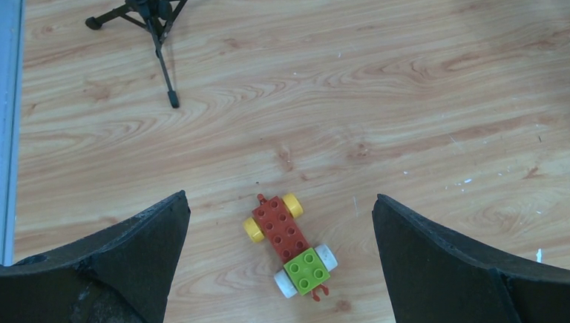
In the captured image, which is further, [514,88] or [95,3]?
[95,3]

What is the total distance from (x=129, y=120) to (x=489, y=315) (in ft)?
1.376

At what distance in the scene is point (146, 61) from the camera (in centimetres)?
42.8

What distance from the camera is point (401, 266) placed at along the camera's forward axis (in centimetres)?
11.4

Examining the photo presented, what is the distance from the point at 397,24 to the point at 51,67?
47.4 centimetres

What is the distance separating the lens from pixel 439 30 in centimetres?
42.9

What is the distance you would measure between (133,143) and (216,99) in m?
0.115

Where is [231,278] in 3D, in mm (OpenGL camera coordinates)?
(-57, -123, -338)

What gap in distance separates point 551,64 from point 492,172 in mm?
176

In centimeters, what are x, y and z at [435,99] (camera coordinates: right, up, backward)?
(18.6, 7.7, -39.7)

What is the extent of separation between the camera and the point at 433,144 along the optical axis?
0.378 m

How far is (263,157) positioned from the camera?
38.0cm

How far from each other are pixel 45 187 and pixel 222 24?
30.5 cm

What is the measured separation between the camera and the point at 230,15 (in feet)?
1.468

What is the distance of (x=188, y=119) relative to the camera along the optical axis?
39.9 centimetres

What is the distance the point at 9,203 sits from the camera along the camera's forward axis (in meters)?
0.381

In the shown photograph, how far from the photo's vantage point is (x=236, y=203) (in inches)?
14.30

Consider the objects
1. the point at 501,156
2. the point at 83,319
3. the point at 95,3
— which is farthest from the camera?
the point at 95,3

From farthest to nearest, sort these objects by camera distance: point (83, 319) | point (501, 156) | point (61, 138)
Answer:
1. point (61, 138)
2. point (501, 156)
3. point (83, 319)

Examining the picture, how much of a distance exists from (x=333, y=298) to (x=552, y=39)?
43.5cm

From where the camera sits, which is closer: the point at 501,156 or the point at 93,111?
the point at 501,156

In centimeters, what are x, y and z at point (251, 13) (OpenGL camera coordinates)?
(-4.8, 20.7, -44.8)

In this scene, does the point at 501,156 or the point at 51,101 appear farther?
the point at 51,101
